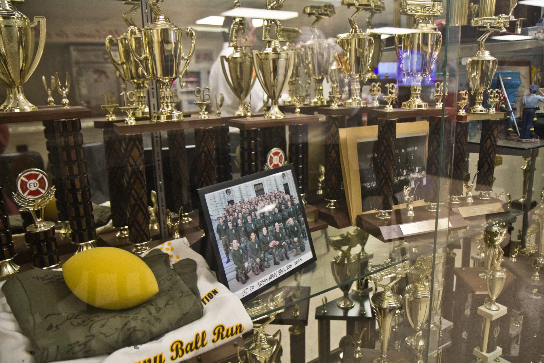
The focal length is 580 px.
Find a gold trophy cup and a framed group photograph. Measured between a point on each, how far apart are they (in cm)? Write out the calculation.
Gold trophy cup: pixel (238, 66), depth ≈ 158.7 cm
Framed group photograph: pixel (257, 230), depth ≈ 137.6 cm
Offset in the image plane ≈ 43.4 cm
Depth offset = 158.7 - 137.6 = 21.1 cm
Distance = √(offset in the image plane² + depth offset²) = √(43.4² + 21.1²) = 48.3 cm
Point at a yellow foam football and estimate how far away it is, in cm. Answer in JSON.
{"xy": [109, 278], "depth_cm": 114.6}
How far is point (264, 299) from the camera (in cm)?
135.3
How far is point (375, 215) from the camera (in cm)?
168.4
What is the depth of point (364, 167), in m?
1.717
